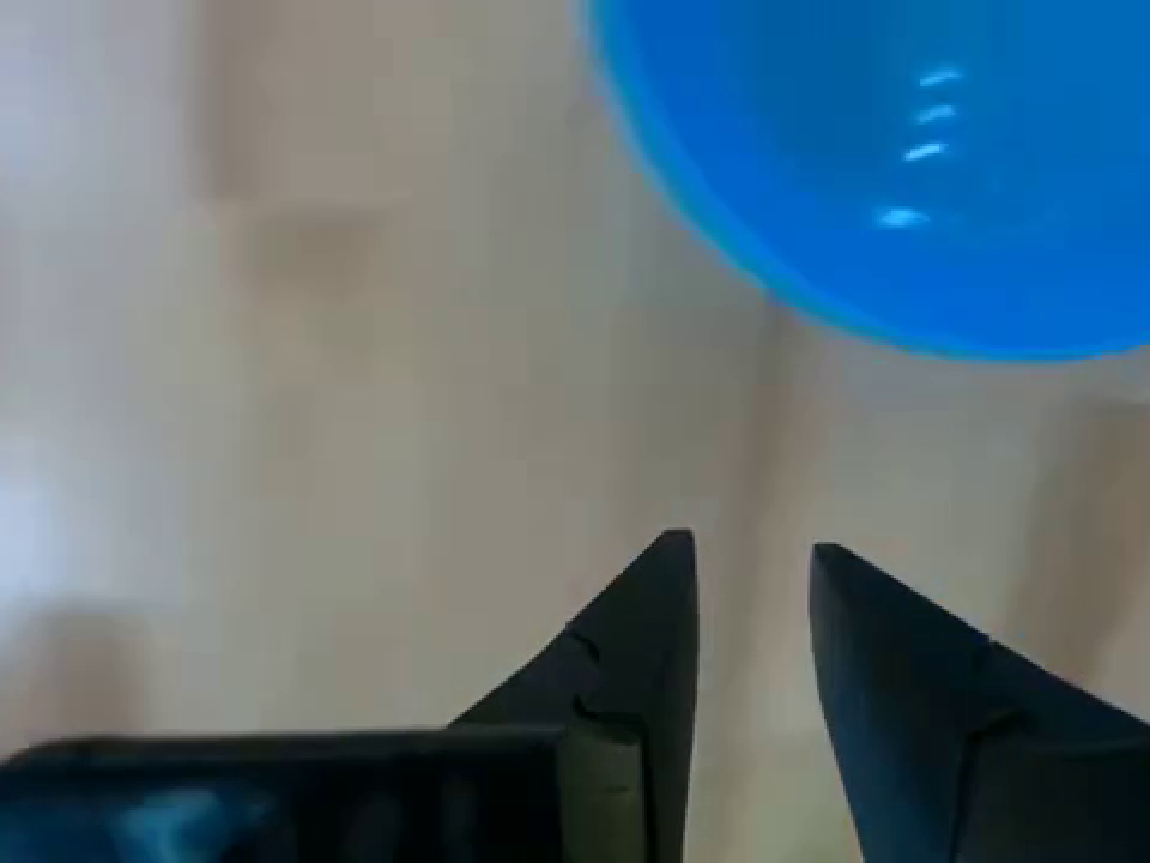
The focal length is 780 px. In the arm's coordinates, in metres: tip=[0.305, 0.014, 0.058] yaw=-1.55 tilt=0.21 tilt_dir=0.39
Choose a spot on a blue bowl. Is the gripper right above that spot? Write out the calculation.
Blue bowl: pixel (1012, 178)
Spot straight below the gripper: (757, 492)
Gap right in the picture ≈ 0.046 m
Gap up in the picture ≈ 0.061 m
Picture right, in the arm's axes = (cos(yaw), sin(yaw)) = (cos(-1.55), sin(-1.55)) = (0.021, -1.000)
Picture up, in the arm's axes = (-sin(yaw), cos(yaw)) = (1.000, 0.021)
Move = gap right × picture right + gap up × picture up = 0.046 × (0.021, -1.000) + 0.061 × (1.000, 0.021) = (0.062, -0.045) m
Goal = tip + move = (0.305, 0.014) + (0.062, -0.045) = (0.367, -0.031) m
Distance to move = √(0.062² + (-0.045)²) = 0.077 m
Lined up (within 0.02 m)? 0.077 ≥ 0.02, so no
